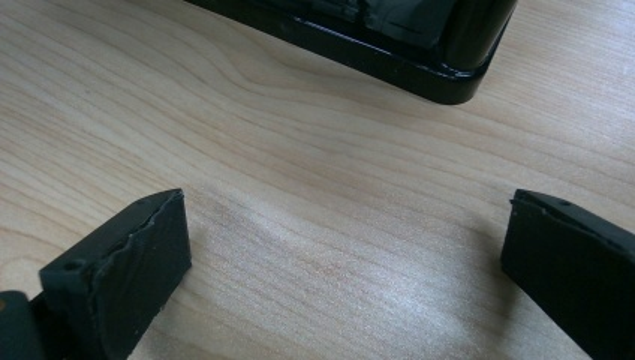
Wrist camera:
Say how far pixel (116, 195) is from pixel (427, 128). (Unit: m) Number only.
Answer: 0.109
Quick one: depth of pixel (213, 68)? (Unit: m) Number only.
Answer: 0.130
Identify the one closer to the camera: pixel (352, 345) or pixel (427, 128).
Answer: pixel (352, 345)
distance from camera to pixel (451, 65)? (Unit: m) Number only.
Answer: 0.112
